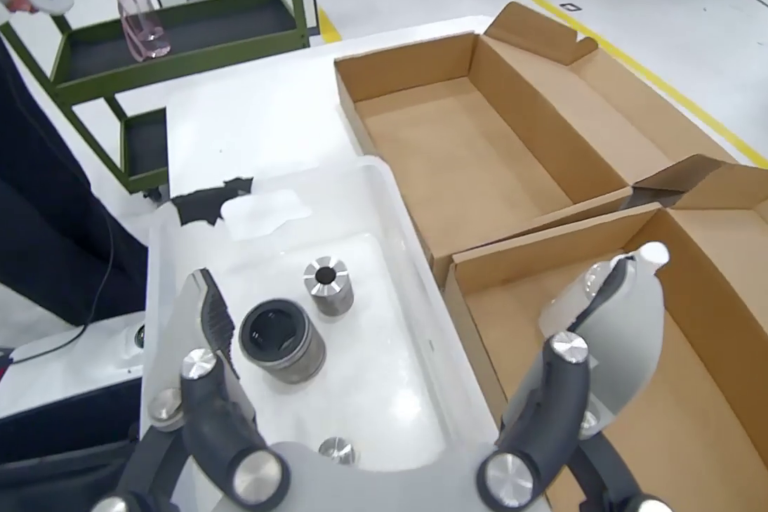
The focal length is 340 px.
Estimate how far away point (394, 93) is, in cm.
49.3
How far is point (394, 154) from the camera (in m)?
0.427
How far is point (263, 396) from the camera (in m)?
0.285
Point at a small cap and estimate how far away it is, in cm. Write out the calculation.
Position in the image: (337, 448)
Edge pixels: (324, 442), (356, 458)
Size in the image = √((356 - 324)² + (458 - 442)²) = 36 px
Physical size ≈ 2.7 cm
Distance = focal length · physical size / size in the image = 340 · 2.7 / 36 = 25.5 cm
